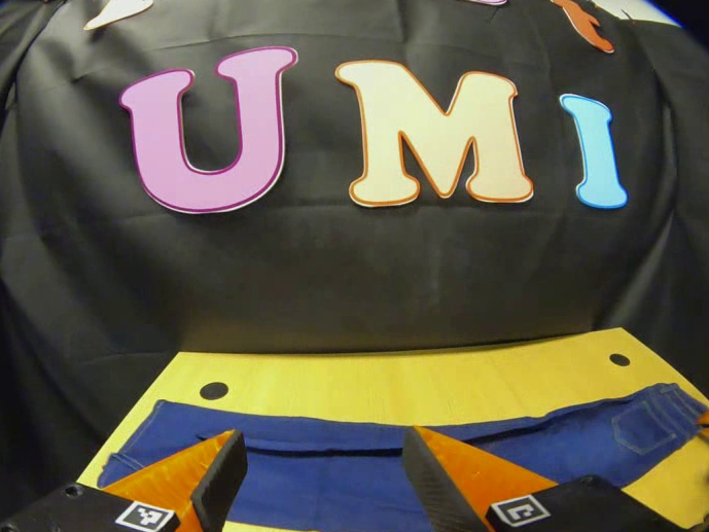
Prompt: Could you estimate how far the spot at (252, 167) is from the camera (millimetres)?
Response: It's 474 millimeters away.

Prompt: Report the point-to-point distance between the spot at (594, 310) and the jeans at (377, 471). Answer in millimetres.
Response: 646 millimeters or so.

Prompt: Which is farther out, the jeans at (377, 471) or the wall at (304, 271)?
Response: That would be the wall.

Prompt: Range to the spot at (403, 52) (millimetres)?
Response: It's 436 millimeters away.

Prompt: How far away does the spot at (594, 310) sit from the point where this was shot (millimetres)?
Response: Looks like 626 millimeters.

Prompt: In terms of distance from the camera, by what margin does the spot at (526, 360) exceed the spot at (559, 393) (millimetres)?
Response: Depth difference is 111 millimeters.

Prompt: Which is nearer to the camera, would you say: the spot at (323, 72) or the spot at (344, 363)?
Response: That would be the spot at (323, 72).

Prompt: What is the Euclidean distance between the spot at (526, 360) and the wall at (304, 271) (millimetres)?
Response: They're about 475 millimeters apart.

